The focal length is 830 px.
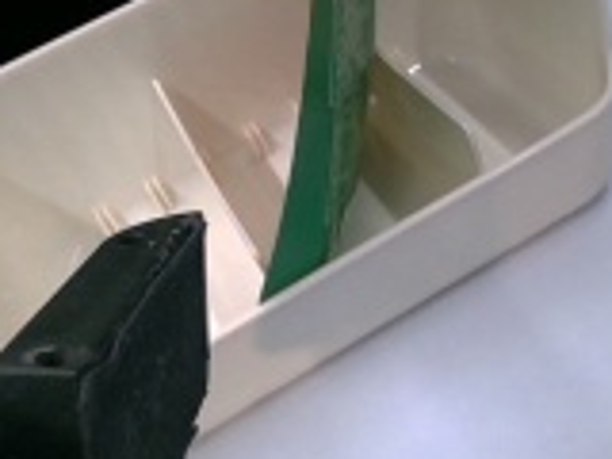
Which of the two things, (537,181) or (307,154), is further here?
(537,181)

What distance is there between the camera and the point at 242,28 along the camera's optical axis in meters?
0.354

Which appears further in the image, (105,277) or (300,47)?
(300,47)

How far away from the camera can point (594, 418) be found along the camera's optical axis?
0.250 metres

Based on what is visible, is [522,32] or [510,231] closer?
[510,231]

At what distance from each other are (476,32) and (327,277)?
0.547 feet

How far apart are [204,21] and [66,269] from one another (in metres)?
0.122

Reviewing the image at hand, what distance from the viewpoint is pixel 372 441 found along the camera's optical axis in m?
0.272

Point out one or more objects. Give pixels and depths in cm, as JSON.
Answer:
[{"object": "box", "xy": [487, 181], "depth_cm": 26.4}]

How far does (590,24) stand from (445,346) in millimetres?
124

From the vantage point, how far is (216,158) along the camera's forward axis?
357mm

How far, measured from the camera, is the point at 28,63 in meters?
0.329

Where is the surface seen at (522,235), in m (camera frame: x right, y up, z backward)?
(0.078, -0.002, -0.296)

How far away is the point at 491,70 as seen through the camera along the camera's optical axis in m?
0.366

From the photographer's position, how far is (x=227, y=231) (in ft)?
1.200

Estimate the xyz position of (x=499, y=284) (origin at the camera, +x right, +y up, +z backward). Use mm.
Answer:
(70, -20, -297)

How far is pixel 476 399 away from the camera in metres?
0.269

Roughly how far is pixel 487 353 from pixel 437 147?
0.075m
